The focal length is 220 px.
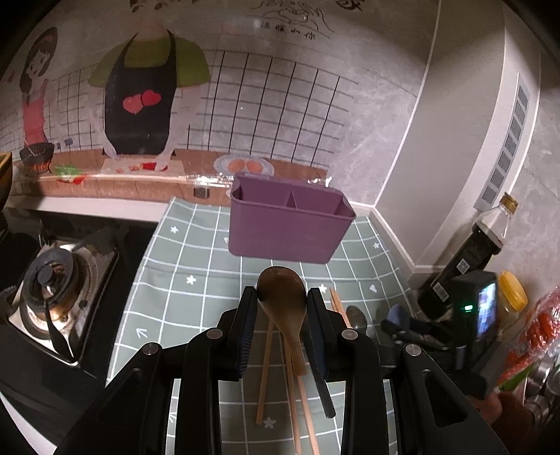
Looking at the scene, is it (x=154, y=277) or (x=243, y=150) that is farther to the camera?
(x=243, y=150)

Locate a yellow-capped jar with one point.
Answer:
[511, 298]

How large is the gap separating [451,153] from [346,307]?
318 millimetres

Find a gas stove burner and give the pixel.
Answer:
[53, 280]

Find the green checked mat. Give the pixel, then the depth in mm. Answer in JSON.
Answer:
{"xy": [182, 277], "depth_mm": 283}

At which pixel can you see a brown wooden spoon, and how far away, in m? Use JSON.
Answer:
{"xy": [282, 301], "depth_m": 0.121}

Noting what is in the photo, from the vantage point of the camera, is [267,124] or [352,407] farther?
[267,124]

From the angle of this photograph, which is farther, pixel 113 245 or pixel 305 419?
pixel 113 245

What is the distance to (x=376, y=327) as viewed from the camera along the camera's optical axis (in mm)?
288

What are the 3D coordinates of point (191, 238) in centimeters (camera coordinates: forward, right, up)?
(34.6, -15.3, -0.4)

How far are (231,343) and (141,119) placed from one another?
42.0cm

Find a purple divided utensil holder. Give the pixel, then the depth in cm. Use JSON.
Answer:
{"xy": [289, 224], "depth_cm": 30.9}

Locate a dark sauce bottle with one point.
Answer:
[466, 259]

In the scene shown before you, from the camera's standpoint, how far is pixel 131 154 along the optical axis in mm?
337

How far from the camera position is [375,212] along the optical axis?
1.546 ft

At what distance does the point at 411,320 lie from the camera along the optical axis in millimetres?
244

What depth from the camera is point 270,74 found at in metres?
0.288

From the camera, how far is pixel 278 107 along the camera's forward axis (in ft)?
1.080

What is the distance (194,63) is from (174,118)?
109mm

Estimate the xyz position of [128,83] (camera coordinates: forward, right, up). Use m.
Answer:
(0.243, -0.279, 0.280)

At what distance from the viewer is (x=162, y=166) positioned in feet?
1.207

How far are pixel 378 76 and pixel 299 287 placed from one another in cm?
41.0

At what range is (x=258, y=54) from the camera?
0.261 metres
